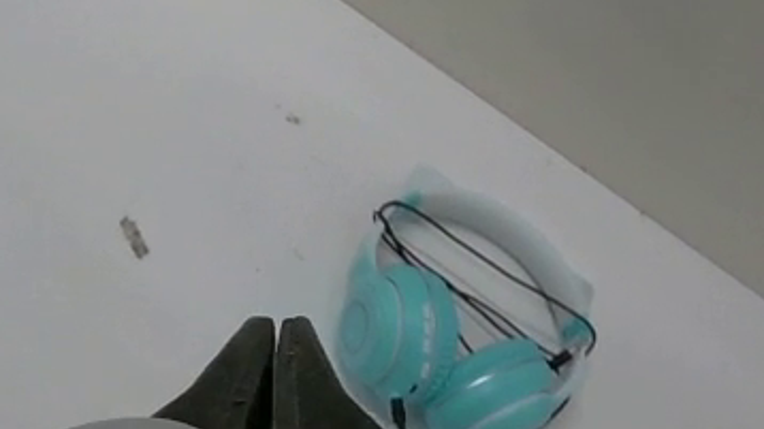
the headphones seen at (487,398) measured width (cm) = 16.6
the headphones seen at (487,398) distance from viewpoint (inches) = 19.9
